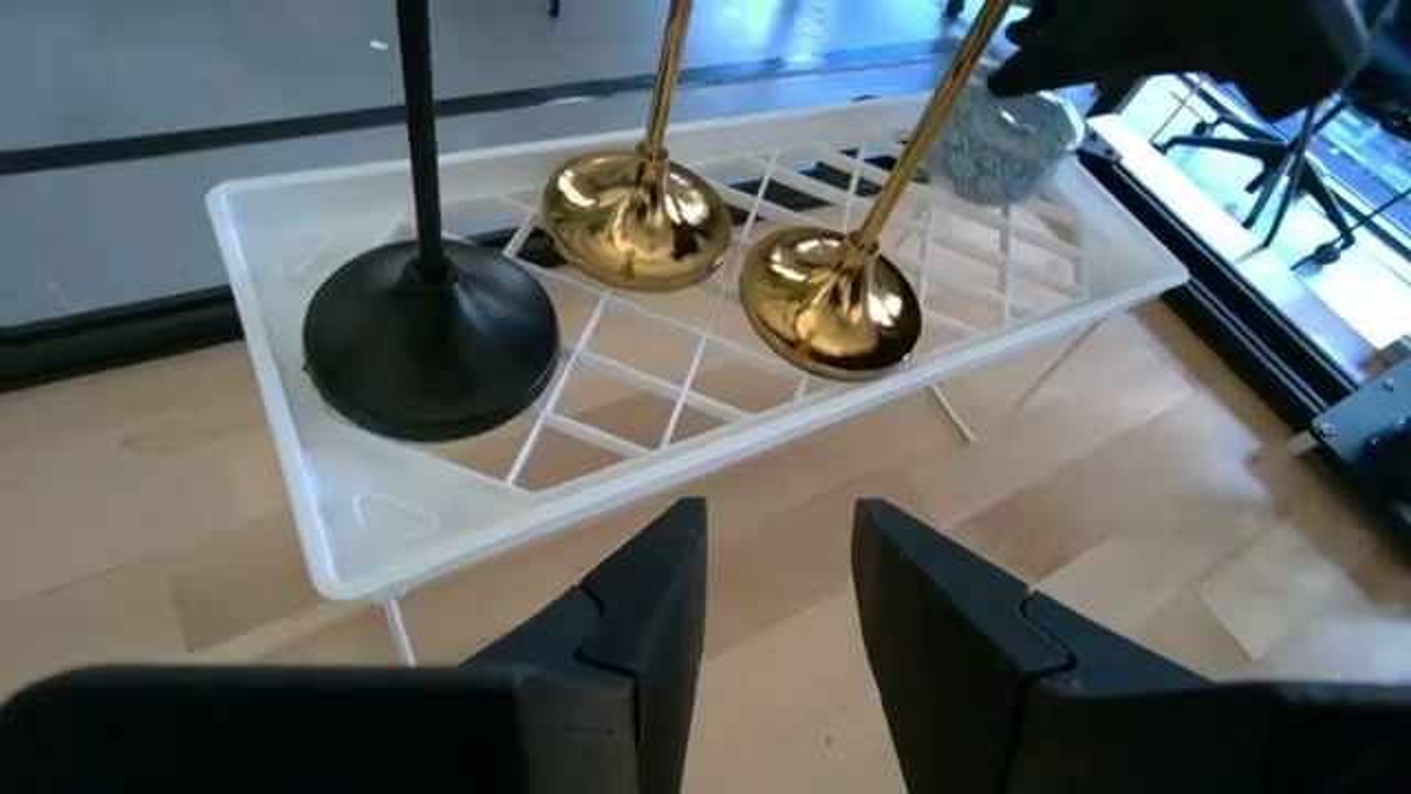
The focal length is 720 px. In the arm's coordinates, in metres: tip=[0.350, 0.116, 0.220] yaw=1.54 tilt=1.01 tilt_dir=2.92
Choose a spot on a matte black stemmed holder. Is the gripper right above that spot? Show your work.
Matte black stemmed holder: at (428, 320)
Where the gripper would land: (575, 773)
Error right in the image ~ -0.070 m
Error up in the image ~ 0.078 m
Image right, in the arm's axes = (cos(yaw), sin(yaw)) = (cos(1.54), sin(1.54)) = (0.031, 1.000)
Image up, in the arm's axes = (-sin(yaw), cos(yaw)) = (-1.000, 0.031)
Move = error right * image right + error up * image up = -0.070 * (0.031, 1.000) + 0.078 * (-1.000, 0.031) = (-0.080, -0.068) m
Goal = tip + move = (0.350, 0.116) + (-0.080, -0.068) = (0.270, 0.048) m
Distance to move = sqrt((-0.080)**2 + (-0.068)**2) = 0.105 m
Lined up (within 0.02 m)? 0.105 >= 0.02, so no
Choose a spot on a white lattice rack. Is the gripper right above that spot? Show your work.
White lattice rack: at (492, 486)
Where the gripper would land: (575, 773)
Error right in the image ~ -0.046 m
Error up in the image ~ 0.044 m
Image right, in the arm's axes = (cos(yaw), sin(yaw)) = (cos(1.54), sin(1.54)) = (0.031, 1.000)
Image up, in the arm's axes = (-sin(yaw), cos(yaw)) = (-1.000, 0.031)
Move = error right * image right + error up * image up = -0.046 * (0.031, 1.000) + 0.044 * (-1.000, 0.031) = (-0.045, -0.045) m
Goal = tip + move = (0.350, 0.116) + (-0.045, -0.045) = (0.305, 0.071) m
Distance to move = sqrt((-0.045)**2 + (-0.045)**2) = 0.064 m
Lined up (within 0.02 m)? 0.064 >= 0.02, so no
